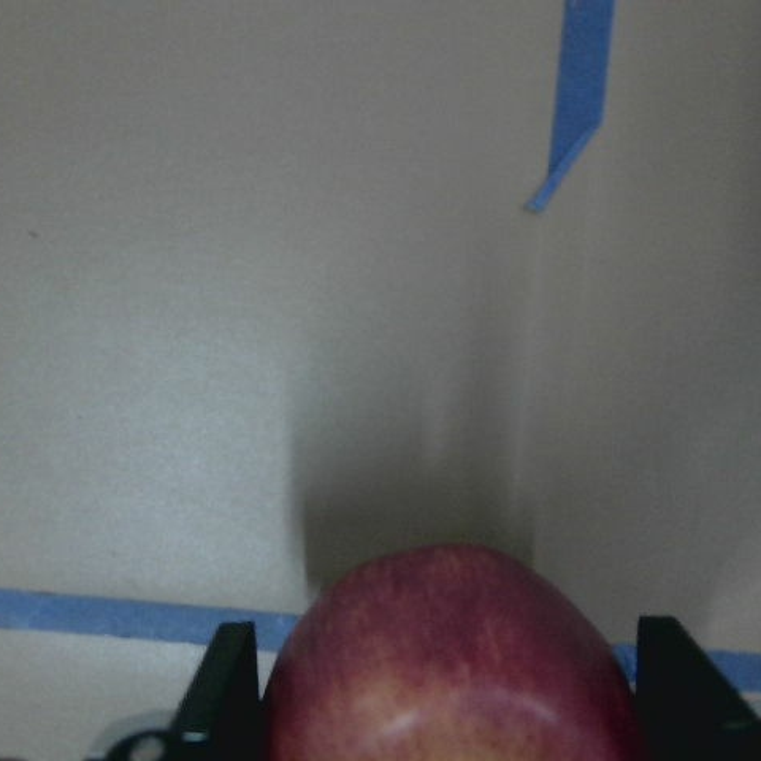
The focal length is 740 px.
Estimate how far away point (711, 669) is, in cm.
12.5
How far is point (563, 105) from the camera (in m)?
0.15
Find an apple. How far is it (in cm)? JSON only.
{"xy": [441, 653], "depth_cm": 11.9}
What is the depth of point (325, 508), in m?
0.17
